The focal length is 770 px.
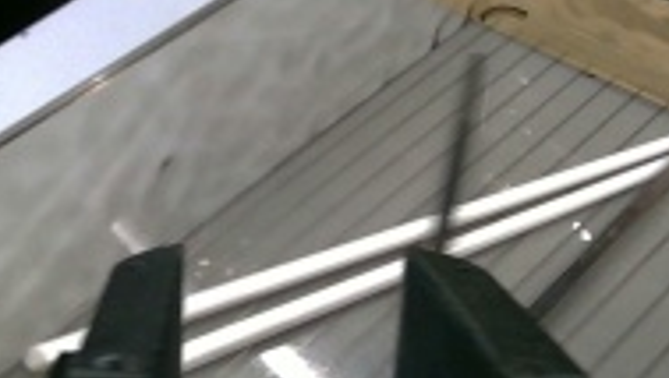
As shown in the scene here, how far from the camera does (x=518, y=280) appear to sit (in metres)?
0.23

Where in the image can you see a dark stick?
(458, 146)

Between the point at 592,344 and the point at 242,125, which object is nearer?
the point at 592,344

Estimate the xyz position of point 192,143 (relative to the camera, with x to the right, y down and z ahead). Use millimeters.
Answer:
(-44, -14, 236)

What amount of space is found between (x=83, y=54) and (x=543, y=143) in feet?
0.61

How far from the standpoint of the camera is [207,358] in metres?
0.22

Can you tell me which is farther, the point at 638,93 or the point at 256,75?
the point at 638,93

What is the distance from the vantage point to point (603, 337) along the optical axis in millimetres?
220

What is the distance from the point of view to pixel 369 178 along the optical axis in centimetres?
26.6

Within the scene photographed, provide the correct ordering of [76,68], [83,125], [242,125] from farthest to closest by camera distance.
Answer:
[76,68] > [242,125] > [83,125]

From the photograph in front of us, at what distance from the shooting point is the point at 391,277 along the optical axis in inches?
9.18

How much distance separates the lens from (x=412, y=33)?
0.968 feet

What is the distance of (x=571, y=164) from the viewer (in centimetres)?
26.5

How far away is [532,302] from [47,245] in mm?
140

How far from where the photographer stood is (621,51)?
0.29 meters

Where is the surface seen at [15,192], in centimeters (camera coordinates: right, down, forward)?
(-8.4, 0.1, 19.4)

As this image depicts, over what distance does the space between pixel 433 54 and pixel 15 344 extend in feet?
0.61

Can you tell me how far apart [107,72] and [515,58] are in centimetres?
16.2
